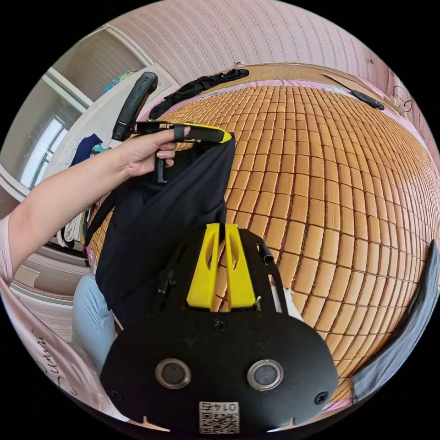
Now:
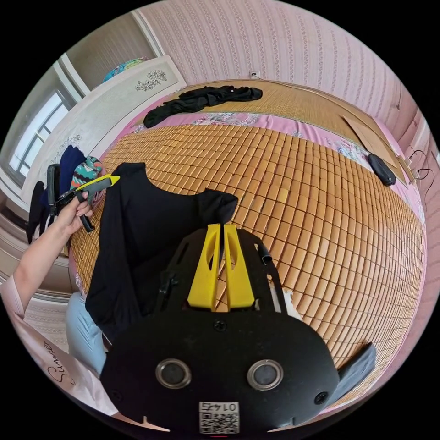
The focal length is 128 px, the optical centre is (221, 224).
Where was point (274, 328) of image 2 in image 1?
on the gripper
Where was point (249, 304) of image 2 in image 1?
on the gripper
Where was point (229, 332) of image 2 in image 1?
on the gripper
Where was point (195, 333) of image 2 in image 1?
on the gripper
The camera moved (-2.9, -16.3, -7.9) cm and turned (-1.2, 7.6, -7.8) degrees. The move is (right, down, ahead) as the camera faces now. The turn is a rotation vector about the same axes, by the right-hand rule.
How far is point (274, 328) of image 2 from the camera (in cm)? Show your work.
In image 1: it moves with the camera, so can't triangulate
Depth ≈ 4.1 cm
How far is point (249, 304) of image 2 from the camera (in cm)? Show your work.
In image 1: it moves with the camera, so can't triangulate
Depth ≈ 5.7 cm
